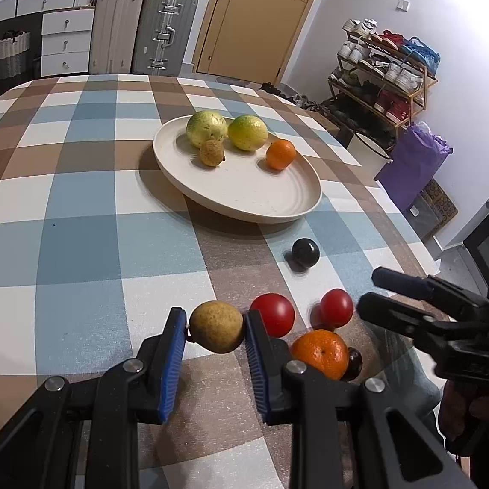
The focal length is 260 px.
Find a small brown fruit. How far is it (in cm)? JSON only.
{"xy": [210, 152], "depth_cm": 31.3}
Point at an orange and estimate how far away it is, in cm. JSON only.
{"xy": [280, 154], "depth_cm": 34.7}
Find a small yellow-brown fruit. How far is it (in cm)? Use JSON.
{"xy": [216, 327], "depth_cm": 11.8}
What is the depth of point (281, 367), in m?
0.08
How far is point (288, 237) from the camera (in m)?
0.29
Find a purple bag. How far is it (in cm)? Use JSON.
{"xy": [415, 160], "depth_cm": 119.1}
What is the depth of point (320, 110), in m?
1.89
